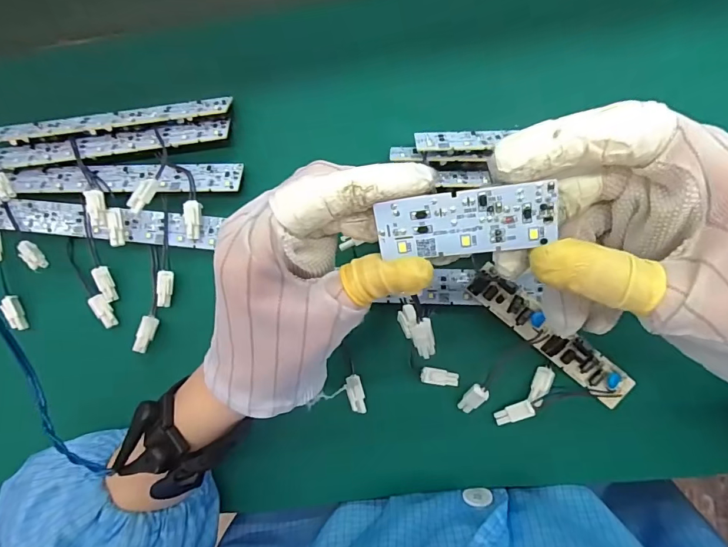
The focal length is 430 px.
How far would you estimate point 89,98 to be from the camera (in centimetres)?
57.3

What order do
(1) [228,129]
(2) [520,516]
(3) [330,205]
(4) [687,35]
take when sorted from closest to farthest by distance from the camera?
(3) [330,205]
(2) [520,516]
(1) [228,129]
(4) [687,35]

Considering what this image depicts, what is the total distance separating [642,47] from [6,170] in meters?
0.609

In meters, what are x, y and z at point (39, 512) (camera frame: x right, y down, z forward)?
(-0.184, 0.136, 0.241)

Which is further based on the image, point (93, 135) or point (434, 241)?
point (93, 135)

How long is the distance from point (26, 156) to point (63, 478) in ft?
0.784

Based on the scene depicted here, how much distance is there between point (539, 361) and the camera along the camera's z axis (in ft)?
0.956

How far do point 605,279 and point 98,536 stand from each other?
28.9cm

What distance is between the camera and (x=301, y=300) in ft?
0.564

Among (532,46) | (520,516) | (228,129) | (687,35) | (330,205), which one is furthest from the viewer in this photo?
(532,46)

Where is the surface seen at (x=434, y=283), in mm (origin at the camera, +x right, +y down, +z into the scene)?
(49, 7, 294)

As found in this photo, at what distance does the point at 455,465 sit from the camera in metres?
0.304

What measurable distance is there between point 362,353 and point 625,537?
0.186 meters

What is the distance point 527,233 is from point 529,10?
47.2cm

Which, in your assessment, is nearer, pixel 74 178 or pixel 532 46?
pixel 74 178

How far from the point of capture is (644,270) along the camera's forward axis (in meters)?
0.143

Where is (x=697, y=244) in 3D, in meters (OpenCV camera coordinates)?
(0.115, -0.010, 0.147)

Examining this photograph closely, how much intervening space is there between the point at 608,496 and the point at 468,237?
348 millimetres

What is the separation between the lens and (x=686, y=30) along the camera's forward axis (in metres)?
0.425

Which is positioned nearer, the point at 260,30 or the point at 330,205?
the point at 330,205

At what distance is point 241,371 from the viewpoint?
189 millimetres

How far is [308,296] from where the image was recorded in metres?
0.173

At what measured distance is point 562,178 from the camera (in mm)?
158
